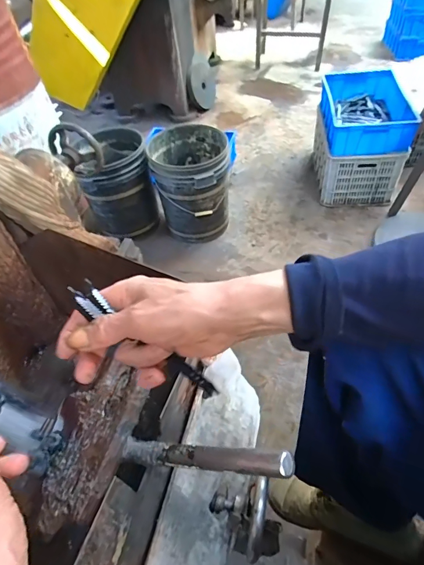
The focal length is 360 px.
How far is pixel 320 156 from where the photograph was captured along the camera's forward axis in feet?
6.763

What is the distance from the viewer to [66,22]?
2.188 meters

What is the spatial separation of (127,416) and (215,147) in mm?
1610

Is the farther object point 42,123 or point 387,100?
point 387,100

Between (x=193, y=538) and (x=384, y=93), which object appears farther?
(x=384, y=93)

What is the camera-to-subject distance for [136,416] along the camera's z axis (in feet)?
1.223

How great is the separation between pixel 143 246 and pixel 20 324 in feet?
4.576

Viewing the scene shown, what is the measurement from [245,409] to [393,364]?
318 millimetres

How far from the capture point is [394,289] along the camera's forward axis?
0.896 feet

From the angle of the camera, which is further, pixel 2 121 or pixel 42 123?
pixel 42 123

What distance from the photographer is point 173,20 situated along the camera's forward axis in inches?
96.15

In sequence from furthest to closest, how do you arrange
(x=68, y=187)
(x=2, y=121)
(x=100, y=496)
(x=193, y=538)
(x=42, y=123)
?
(x=42, y=123), (x=2, y=121), (x=68, y=187), (x=193, y=538), (x=100, y=496)

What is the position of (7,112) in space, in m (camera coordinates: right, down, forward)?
(-0.843, -0.699, 1.557)

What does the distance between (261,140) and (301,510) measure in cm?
227.5

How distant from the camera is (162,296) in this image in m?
0.277

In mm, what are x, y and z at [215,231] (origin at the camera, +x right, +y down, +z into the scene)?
(17, -248, 1820)

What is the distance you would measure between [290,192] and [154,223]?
775 mm

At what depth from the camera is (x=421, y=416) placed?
31.1cm

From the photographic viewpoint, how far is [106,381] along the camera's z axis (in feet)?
1.295

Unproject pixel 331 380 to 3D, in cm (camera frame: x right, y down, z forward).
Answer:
(11.2, 9.2, 33.5)

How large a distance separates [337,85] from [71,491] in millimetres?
2197

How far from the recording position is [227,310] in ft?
0.894

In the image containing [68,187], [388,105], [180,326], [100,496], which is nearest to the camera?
[180,326]
